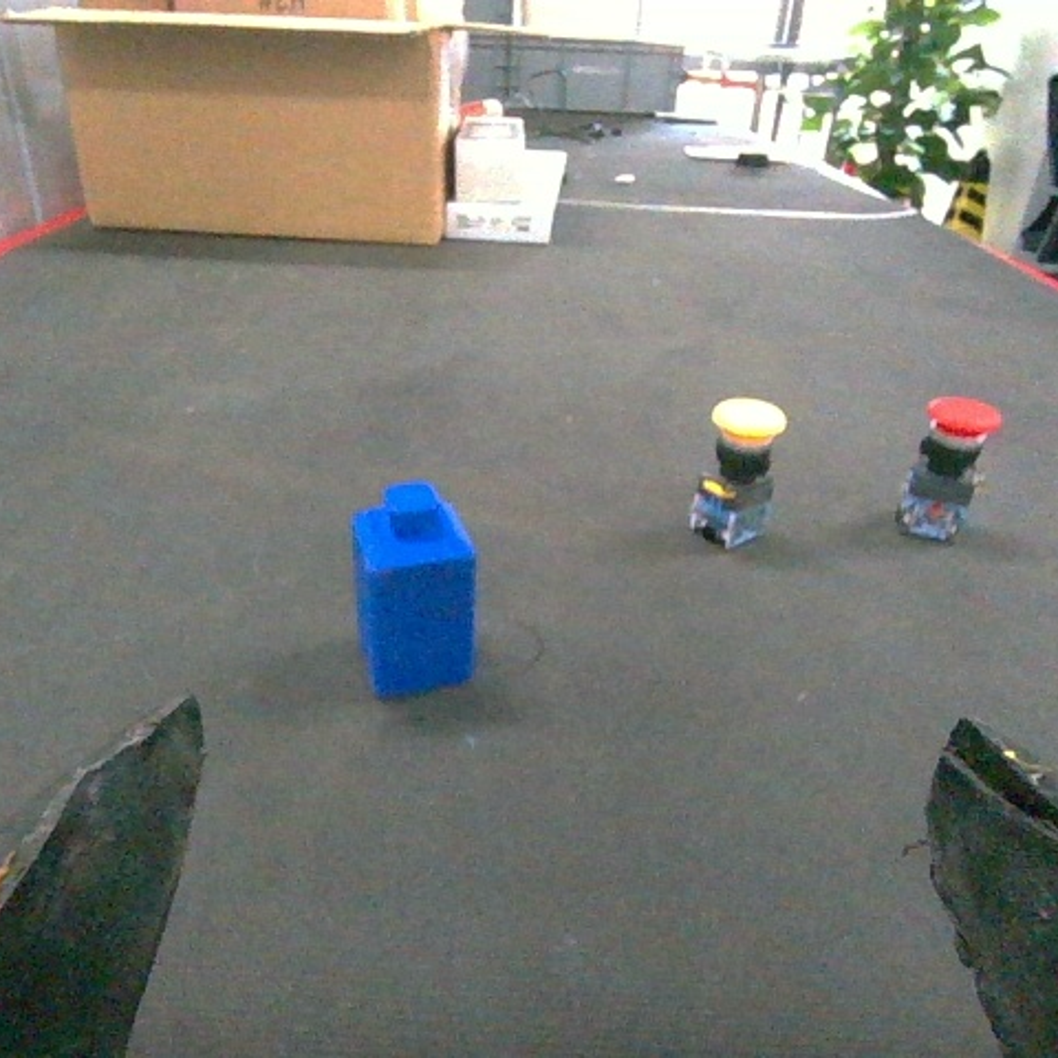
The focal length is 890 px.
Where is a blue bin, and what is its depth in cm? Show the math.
Position in the image: (413, 549)
Edge pixels: (409, 484), (422, 690)
Apparent size = sqrt((422 - 409)^2 + (690 - 484)^2) = 206 px
Physical size ≈ 9.6 cm
Distance from the camera = focal length * physical size / apparent size = 890 * 9.6 / 206 = 41.5 cm
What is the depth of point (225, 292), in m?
0.959
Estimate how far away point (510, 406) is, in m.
0.715
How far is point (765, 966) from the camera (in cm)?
30.4
